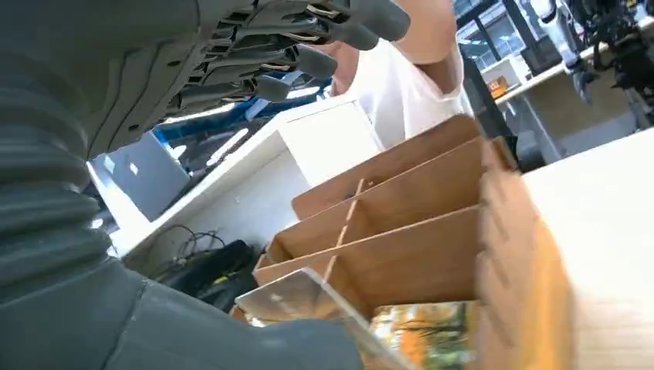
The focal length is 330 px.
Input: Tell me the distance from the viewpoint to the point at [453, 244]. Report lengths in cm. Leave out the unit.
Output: 16.1
